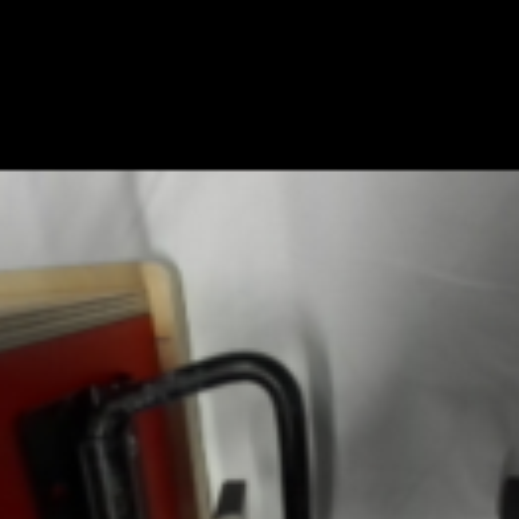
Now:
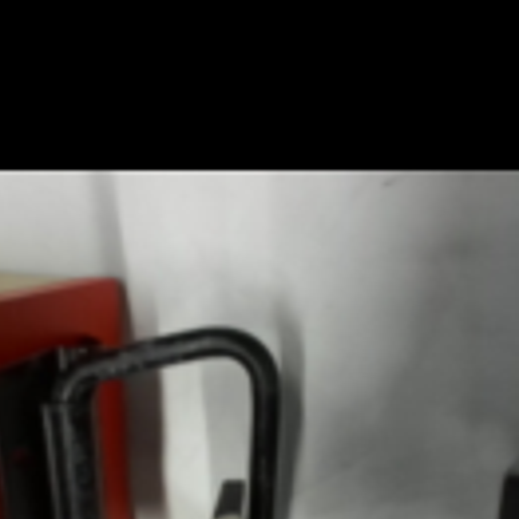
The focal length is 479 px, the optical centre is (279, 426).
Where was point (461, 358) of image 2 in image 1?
out of view
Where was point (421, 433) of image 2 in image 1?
out of view
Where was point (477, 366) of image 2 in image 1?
out of view
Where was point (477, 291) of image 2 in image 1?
out of view
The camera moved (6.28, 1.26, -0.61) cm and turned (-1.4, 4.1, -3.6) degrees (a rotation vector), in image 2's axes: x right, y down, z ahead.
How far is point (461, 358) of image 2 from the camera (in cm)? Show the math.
Same point in image 1: out of view, so can't triangulate
Depth ≈ 14.1 cm
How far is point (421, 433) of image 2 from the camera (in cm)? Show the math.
Same point in image 1: out of view, so can't triangulate
Depth ≈ 15.1 cm
